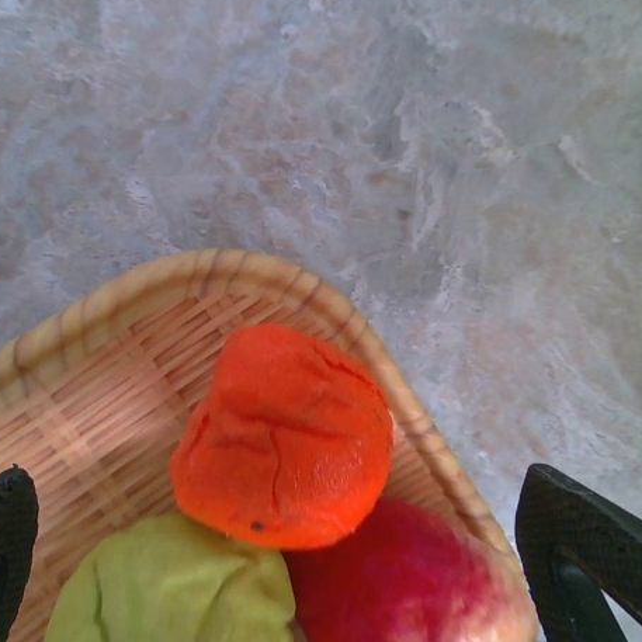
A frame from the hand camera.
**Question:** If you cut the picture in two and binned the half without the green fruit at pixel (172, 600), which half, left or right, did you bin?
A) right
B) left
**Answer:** A

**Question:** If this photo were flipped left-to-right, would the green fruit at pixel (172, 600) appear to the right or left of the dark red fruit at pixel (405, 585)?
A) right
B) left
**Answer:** A

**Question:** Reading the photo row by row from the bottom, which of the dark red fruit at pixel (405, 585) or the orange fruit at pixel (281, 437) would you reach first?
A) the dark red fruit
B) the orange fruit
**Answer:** A

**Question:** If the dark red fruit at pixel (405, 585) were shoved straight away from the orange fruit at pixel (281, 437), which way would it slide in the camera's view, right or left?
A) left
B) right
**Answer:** B

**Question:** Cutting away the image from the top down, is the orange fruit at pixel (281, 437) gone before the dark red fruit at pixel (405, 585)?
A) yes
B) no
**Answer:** A

